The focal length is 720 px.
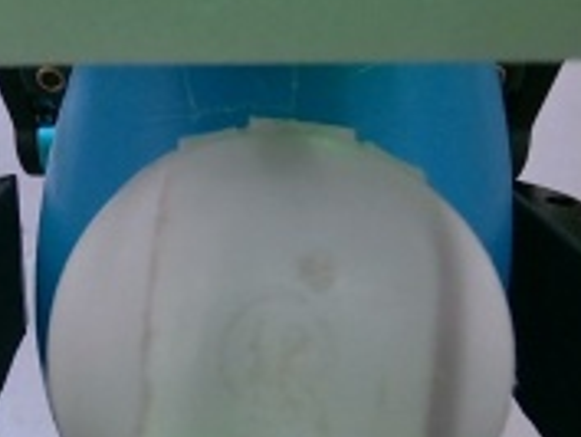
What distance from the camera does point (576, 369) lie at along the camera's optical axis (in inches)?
3.71

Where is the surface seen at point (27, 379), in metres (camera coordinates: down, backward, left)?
(0.081, -0.344, 0.132)

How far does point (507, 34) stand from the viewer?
0.180ft

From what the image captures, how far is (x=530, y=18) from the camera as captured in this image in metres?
0.054

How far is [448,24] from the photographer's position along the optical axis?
5.4 centimetres

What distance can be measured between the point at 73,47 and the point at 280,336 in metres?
0.027

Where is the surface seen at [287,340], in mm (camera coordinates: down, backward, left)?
(9, -56, 0)

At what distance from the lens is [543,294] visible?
0.101 m

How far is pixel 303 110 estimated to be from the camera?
2.88 inches

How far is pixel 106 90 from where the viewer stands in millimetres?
78

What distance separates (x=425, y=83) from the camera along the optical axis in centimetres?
8.1

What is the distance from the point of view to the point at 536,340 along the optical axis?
0.337 feet

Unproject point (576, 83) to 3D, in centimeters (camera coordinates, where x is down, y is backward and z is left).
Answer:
(-6.4, -35.9, -13.3)
